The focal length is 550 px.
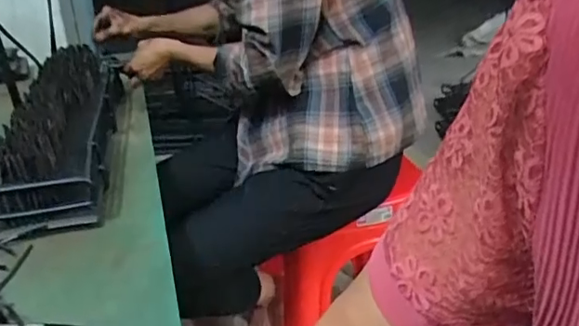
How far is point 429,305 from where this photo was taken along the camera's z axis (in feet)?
0.95

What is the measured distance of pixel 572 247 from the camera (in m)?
0.24

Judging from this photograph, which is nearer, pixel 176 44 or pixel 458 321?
pixel 458 321

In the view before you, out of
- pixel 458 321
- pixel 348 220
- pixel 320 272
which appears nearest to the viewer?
pixel 458 321

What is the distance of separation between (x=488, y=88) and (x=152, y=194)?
71.6 centimetres

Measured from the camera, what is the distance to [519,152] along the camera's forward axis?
242 mm

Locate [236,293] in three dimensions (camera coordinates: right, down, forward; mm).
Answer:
(-95, 232, 982)

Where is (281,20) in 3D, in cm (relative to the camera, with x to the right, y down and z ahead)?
(-1.4, -23.2, 90.0)

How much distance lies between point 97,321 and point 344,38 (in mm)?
618

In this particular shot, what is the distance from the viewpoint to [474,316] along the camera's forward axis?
28.4 cm

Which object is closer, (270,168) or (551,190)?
(551,190)

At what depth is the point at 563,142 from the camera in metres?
0.23

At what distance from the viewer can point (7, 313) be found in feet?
1.90

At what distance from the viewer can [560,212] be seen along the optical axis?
237 millimetres

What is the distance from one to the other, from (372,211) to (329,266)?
0.15m

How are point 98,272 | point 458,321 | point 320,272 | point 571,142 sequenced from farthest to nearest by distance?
point 320,272 → point 98,272 → point 458,321 → point 571,142

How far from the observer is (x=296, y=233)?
0.96 m

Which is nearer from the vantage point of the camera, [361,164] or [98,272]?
[98,272]

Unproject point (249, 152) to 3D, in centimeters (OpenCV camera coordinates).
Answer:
(-7.5, -2.0, 103.4)

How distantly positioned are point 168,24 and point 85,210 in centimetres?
72.6

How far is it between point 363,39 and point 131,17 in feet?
1.70

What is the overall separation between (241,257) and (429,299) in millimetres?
674

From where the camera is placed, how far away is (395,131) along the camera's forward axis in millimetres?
956
